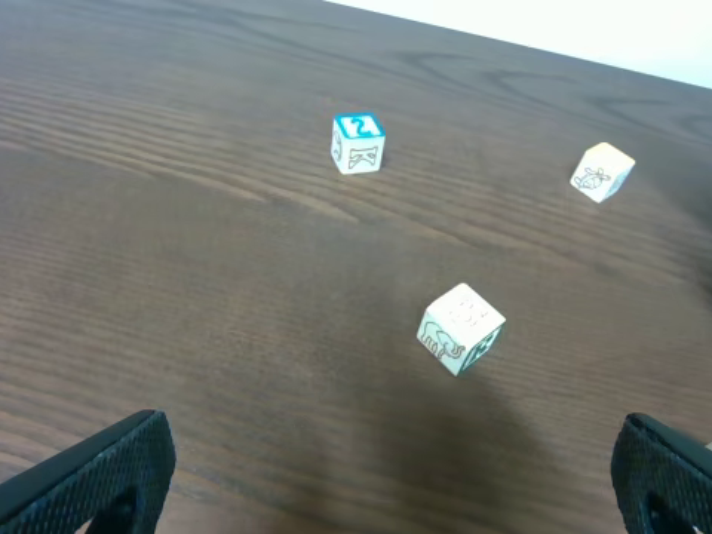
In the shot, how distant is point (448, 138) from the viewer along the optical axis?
0.392 m

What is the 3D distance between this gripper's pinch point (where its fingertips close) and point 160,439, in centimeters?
4.3

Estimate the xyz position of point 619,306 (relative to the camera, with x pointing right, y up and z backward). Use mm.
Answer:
(166, -25, -292)

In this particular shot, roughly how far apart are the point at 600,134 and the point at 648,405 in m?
0.276

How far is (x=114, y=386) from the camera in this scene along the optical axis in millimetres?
227

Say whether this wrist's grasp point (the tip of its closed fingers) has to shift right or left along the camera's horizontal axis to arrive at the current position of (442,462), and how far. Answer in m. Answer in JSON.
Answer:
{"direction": "right", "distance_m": 0.034}

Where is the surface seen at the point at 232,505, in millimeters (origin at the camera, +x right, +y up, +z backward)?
(-50, -97, -199)

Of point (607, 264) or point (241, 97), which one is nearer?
point (607, 264)

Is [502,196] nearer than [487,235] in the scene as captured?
No

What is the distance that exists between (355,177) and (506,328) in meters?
0.151

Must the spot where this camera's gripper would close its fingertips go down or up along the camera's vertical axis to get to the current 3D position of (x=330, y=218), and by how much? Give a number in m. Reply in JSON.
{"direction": "up", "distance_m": 0.065}

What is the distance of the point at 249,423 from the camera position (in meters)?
0.222

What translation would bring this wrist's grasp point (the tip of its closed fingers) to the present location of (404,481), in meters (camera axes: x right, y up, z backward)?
(0.016, -0.061, -0.116)

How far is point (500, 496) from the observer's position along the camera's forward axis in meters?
0.210

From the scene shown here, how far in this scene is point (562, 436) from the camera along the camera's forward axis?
0.232 metres

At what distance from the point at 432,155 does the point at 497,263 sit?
114mm

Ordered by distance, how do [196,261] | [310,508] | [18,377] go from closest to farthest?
[310,508]
[18,377]
[196,261]

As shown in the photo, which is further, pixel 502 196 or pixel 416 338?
pixel 502 196

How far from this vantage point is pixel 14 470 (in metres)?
0.200

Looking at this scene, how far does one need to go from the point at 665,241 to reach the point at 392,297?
0.717ft

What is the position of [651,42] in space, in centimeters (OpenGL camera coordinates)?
(34.3, 26.1, -53.1)

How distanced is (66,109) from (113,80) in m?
0.048

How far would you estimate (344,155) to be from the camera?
332mm

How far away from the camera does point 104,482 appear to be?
0.077 m

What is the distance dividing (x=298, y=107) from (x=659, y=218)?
298 millimetres

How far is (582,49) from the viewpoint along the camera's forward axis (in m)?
0.550

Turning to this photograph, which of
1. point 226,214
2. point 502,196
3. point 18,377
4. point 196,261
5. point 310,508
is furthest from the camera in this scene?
point 502,196
